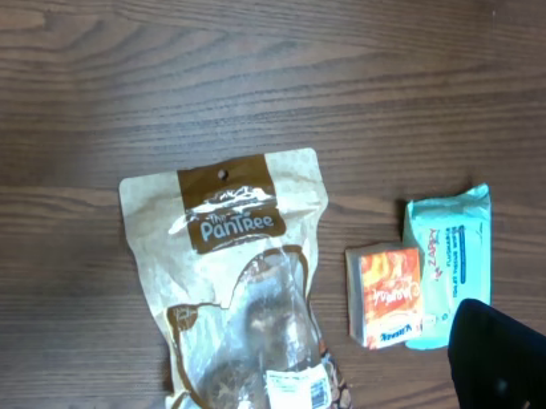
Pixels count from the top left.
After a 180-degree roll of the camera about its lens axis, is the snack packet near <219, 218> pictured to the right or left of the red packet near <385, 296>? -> Right.
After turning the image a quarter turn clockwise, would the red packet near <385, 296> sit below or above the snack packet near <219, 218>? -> Below.
